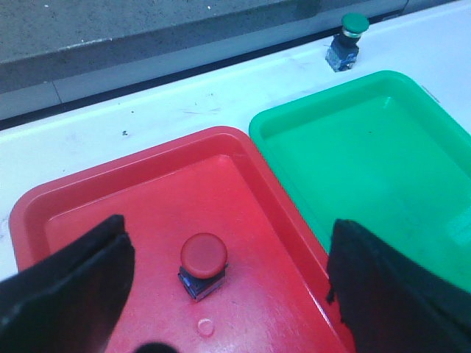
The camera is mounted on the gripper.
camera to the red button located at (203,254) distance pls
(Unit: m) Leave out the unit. 0.292
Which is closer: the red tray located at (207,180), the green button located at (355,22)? red tray
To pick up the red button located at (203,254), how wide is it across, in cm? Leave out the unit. 3.6
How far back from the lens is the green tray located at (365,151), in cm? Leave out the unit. 46.8
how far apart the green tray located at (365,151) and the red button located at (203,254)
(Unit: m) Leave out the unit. 0.275
